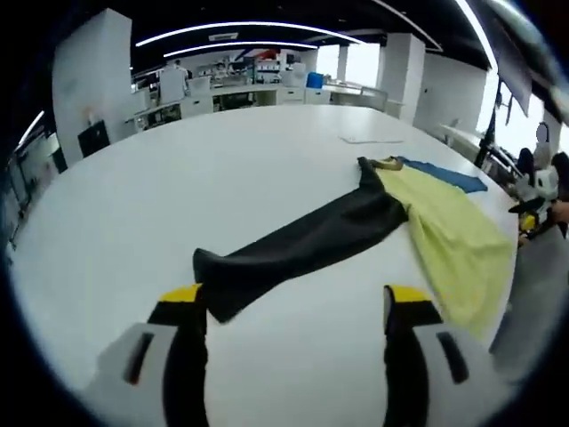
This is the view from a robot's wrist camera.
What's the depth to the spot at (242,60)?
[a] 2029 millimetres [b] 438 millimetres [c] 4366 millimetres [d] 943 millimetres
c

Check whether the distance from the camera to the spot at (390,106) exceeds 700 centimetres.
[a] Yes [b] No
b

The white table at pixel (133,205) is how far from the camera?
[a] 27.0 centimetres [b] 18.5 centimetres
a

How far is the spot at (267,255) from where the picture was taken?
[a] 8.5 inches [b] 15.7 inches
a

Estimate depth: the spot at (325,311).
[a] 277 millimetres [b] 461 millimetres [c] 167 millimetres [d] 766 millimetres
c

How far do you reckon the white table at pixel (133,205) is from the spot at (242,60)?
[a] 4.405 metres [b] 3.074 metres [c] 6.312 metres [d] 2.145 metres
c

